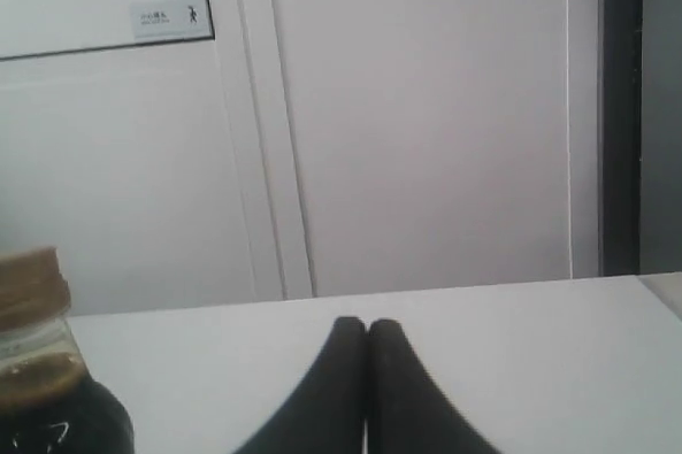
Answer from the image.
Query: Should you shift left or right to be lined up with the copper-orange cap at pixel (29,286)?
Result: left
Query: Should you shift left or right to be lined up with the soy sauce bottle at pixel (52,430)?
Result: left
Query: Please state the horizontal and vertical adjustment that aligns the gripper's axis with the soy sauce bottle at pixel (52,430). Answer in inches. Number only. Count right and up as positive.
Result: [-4.9, -3.6]
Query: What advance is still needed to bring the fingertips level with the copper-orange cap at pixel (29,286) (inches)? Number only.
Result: 4.0
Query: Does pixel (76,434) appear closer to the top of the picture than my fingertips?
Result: no
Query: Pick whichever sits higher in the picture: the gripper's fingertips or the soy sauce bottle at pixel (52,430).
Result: the gripper's fingertips
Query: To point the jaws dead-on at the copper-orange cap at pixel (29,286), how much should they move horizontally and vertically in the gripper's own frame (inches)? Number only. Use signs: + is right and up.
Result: [-5.2, -1.4]
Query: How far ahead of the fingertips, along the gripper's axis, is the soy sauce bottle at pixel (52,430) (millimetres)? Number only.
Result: 85
